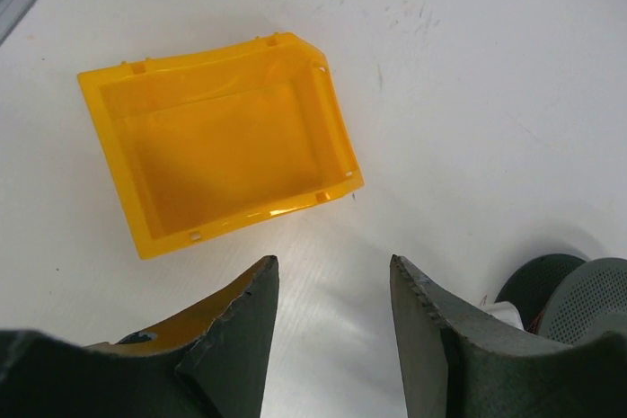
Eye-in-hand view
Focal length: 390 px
which way to nudge the arm for the yellow tray seen at column 217, row 121, left or right
Answer: left
Along the gripper's pointing direction, would the yellow tray seen at column 217, row 121 lie beyond a 400 mm advance?
Answer: no
